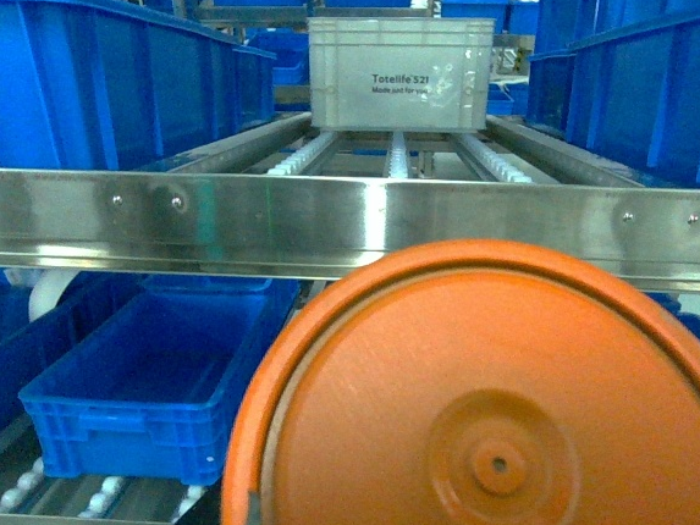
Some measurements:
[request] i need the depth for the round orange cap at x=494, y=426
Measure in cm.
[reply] Looks like 10.3 centimetres.
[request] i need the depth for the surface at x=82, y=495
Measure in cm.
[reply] Looks like 82.9 centimetres.
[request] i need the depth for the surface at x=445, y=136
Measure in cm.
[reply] Looks like 108.9 centimetres.
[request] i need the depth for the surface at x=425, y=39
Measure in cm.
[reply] Looks like 101.1 centimetres.
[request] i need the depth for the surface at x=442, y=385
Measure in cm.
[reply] Looks like 10.7 centimetres.
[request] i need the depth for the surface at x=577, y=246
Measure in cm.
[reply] Looks like 44.8 centimetres.
